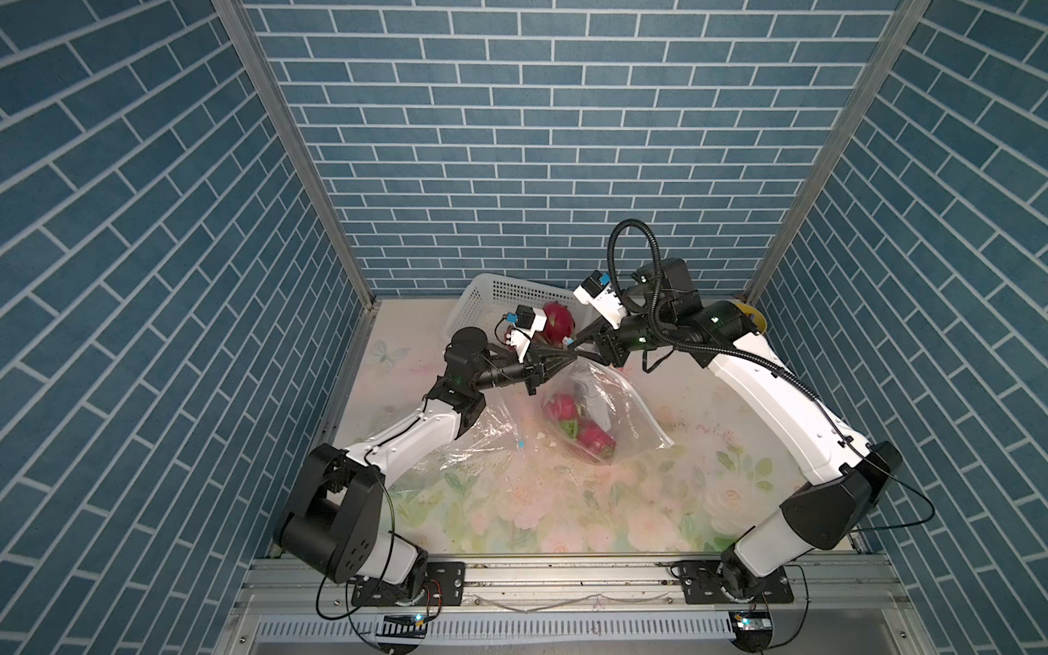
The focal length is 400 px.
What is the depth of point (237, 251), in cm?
73.7
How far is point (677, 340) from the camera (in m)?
0.537
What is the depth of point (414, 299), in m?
1.274
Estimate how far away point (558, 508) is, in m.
0.850
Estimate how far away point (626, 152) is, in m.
0.915
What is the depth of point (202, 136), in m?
0.665
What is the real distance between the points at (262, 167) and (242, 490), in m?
0.630
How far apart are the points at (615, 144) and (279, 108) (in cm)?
70.9
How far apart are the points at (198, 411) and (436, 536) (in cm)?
47.2
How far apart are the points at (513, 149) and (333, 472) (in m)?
0.751
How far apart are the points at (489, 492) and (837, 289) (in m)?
0.902
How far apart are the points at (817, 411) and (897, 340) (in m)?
0.466
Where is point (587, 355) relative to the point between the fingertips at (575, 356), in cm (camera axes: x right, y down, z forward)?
1.6, -0.5, -5.7
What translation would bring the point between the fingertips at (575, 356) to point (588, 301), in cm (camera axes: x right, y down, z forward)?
1.4, -9.2, -9.9
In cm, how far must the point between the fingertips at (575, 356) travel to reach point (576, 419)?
16.8
